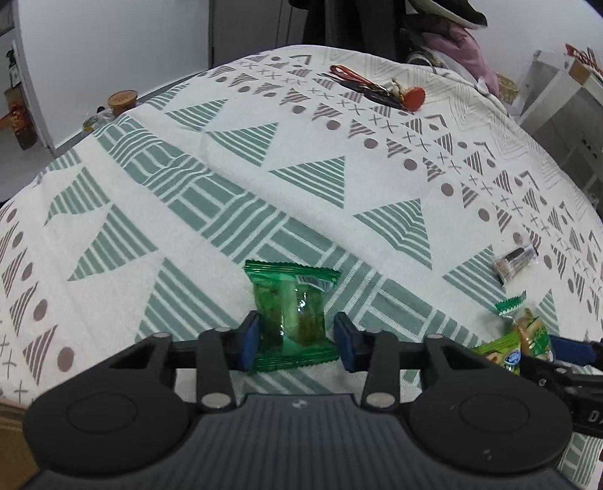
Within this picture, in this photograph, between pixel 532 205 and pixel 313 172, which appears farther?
pixel 532 205

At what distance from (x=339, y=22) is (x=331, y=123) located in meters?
0.396

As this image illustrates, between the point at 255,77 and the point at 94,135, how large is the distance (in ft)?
0.759

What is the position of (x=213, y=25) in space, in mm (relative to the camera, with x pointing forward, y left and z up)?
(1046, 438, 1162)

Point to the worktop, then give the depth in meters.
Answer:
(264, 180), 0.226 meters

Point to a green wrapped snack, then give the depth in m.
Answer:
[290,308], 0.137 m

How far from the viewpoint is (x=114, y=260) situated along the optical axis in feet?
0.566

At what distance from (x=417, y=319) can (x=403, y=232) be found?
0.072m

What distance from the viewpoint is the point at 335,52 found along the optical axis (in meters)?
0.420

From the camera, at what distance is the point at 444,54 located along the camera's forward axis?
0.463 metres

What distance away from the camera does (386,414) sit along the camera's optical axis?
0.179 ft

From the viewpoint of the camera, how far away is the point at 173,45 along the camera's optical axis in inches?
38.52

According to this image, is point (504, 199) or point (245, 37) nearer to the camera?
point (504, 199)

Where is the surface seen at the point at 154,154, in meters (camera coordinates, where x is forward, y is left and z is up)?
(0.236, 0.140, 0.094)

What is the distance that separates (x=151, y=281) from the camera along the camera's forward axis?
0.552 feet

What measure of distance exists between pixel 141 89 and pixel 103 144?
44.38 inches

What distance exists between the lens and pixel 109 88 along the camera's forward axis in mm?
857

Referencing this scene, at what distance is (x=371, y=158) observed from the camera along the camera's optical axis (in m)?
0.258

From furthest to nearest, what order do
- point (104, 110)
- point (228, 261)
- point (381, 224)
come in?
point (104, 110)
point (381, 224)
point (228, 261)
